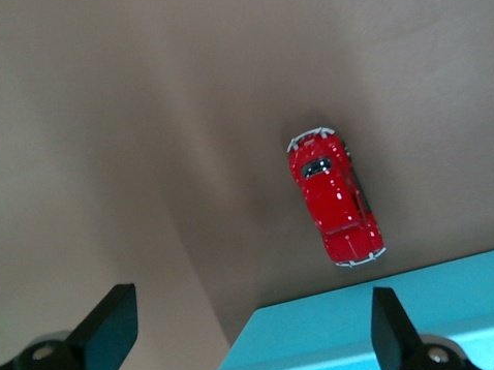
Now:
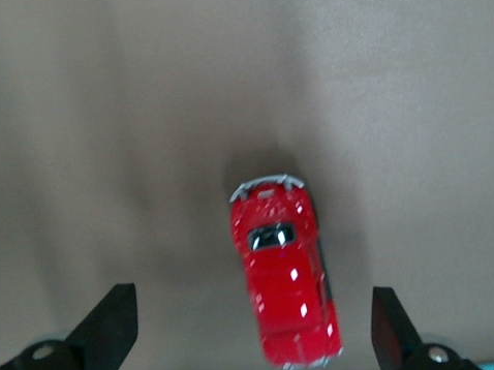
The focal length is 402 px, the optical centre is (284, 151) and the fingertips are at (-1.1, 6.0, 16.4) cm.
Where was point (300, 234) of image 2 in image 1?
[335, 165]
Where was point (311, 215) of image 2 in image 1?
[342, 151]
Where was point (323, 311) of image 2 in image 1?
[362, 216]
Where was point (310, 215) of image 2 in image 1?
[341, 151]
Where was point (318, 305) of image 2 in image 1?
[357, 211]
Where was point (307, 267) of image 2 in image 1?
[344, 186]
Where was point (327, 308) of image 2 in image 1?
[366, 216]
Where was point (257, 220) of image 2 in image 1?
[305, 159]
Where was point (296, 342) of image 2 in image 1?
[347, 240]
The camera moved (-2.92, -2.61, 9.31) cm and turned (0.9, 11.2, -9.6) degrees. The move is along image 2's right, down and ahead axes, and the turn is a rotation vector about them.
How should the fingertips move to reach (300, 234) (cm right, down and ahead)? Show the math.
Match in image 1: (335, 165)
Lens distortion: small
Corrected for the turn = (335, 165) rotated by (-0.9, -11.2, 9.6) degrees = (253, 173)
Parallax in y = 173 - 234 = -61 px
Pixels from centre = 173 - 151 = 22 px
Depth = (focal length * move down - pixels from centre * move ahead) / parallax = (402 * (-2.61) - 22 * 9.31) / (-61) = (-1049.22 - 204.82) / (-61) = -1254.04 / (-61) = 20.6 cm
Right of the camera = (x - centre x) * depth / focal length = (300 - 284) * 20.6 / 402 = 0.8 cm
Down from the camera = (y - centre y) * depth / focal length = (234 - 151) * 20.6 / 402 = 4.3 cm
From the fingertips = (right, down, depth) - fingertips = (0.8, 4.3, 20.6) - (-1.1, 6.0, 16.4) = (1.9, -1.7, 4.2) cm
Between the fingers? no
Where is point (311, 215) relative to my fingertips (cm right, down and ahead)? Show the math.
Match in image 1: (342, 151)
Lens distortion: small
Corrected for the turn = (342, 151) rotated by (-0.9, -11.2, 9.6) degrees = (262, 160)
Parallax in y = 160 - 215 = -55 px
Pixels from centre = 160 - 151 = 9 px
Depth = (focal length * move down - pixels from centre * move ahead) / parallax = (402 * (-2.61) - 9 * 9.31) / (-55) = (-1049.22 - 83.79) / (-55) = -1133.01 / (-55) = 20.6 cm
Right of the camera = (x - centre x) * depth / focal length = (311 - 284) * 20.6 / 402 = 1.4 cm
Down from the camera = (y - centre y) * depth / focal length = (215 - 151) * 20.6 / 402 = 3.3 cm
From the fingertips = (right, down, depth) - fingertips = (1.4, 3.3, 20.6) - (-1.1, 6.0, 16.4) = (2.5, -2.7, 4.2) cm
Between the fingers? no
